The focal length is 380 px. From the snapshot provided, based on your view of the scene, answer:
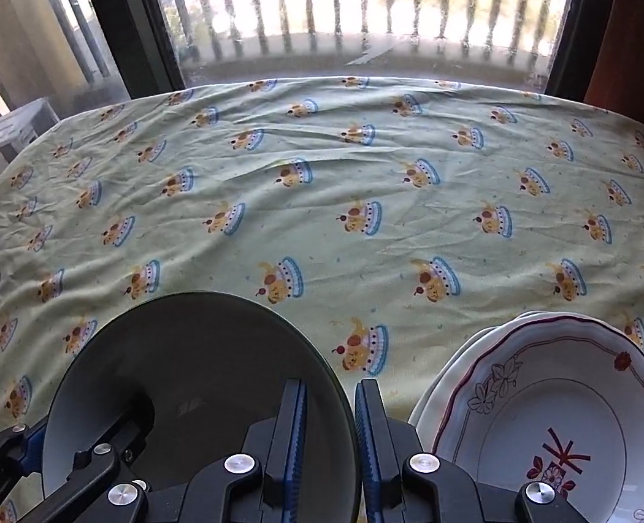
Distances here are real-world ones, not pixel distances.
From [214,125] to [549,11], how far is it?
58.9cm

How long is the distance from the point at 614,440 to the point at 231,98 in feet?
1.68

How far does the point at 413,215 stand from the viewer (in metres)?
0.31

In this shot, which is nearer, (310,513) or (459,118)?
(310,513)

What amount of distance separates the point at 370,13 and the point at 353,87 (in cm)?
25.1

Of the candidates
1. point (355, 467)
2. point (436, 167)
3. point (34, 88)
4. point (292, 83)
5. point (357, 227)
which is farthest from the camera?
point (34, 88)

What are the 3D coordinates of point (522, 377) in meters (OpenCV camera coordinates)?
(0.116, 0.065, 0.188)

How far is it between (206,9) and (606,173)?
65.6 centimetres

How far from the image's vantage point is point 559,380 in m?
0.19

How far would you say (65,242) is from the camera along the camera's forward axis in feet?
1.08

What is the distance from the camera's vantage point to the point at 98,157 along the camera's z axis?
405mm

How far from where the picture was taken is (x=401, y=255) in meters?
0.29

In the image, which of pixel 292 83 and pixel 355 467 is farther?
pixel 292 83

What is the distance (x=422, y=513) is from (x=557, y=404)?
177 mm

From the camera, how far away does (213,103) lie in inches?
17.02

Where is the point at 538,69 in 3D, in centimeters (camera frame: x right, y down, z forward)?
(39.8, -37.0, 55.6)

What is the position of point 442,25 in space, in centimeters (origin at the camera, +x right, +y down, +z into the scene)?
(20.6, -42.0, 54.6)

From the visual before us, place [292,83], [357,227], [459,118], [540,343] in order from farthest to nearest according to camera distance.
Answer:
[292,83] → [459,118] → [357,227] → [540,343]

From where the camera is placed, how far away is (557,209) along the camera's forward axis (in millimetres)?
308

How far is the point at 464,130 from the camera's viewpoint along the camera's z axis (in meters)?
0.37

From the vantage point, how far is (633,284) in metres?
0.25

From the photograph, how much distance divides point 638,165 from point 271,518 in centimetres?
52.6
